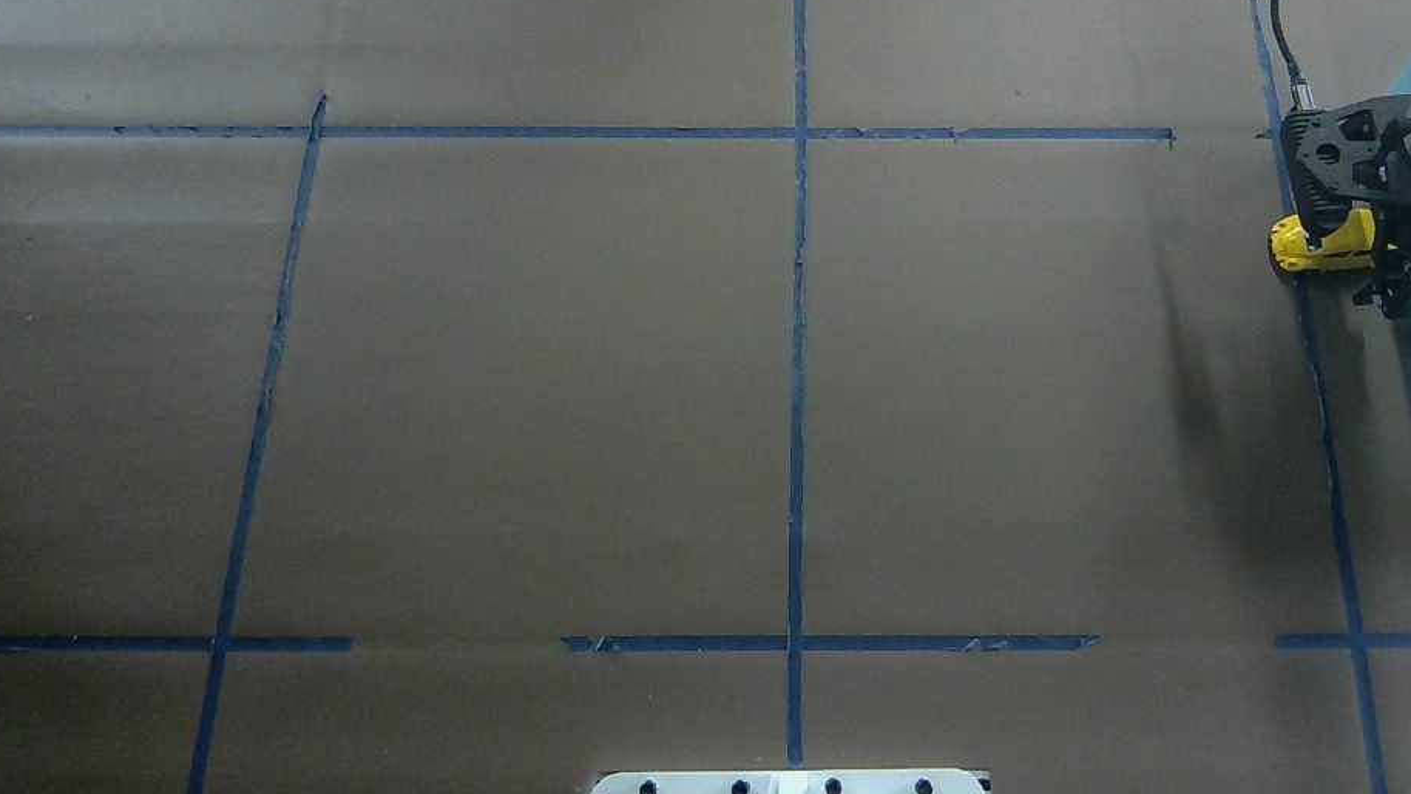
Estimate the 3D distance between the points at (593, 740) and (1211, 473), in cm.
47.8
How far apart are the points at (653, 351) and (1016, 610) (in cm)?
32.8
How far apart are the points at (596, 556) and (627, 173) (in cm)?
30.5
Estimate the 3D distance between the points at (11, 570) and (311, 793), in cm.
27.4
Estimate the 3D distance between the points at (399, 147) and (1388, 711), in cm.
85.5
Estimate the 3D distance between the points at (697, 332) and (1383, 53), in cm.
63.3
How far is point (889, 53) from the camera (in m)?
0.927
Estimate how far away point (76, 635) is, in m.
0.751
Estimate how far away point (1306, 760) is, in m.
0.732
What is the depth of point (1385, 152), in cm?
67.9
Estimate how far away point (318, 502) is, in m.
0.789
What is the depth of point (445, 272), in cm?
85.4
